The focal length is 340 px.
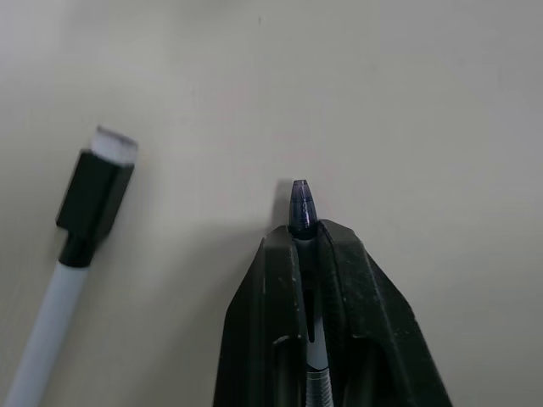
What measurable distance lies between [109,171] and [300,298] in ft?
0.20

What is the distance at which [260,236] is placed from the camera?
0.10m

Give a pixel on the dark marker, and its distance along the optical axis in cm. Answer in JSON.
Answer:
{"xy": [303, 208], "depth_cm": 9.5}

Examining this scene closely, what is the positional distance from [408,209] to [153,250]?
7.9 centimetres

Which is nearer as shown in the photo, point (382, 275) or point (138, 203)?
point (382, 275)

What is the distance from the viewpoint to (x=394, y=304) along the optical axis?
65mm

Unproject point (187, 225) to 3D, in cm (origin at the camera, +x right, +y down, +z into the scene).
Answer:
(-2.6, 0.6, 10.3)

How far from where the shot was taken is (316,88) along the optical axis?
101 mm

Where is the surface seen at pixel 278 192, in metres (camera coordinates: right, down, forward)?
(0.002, -0.004, 0.103)

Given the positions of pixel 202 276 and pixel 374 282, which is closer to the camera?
pixel 374 282

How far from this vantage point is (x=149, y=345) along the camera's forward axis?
0.10 meters

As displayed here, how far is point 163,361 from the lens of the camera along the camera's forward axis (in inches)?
4.09

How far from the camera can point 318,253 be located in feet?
0.29

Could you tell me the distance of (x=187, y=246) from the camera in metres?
0.10

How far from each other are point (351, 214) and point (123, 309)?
0.251ft

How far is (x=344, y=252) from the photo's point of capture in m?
0.07

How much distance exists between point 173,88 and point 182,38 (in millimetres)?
15

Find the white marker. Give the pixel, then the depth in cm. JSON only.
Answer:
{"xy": [72, 264], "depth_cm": 9.6}
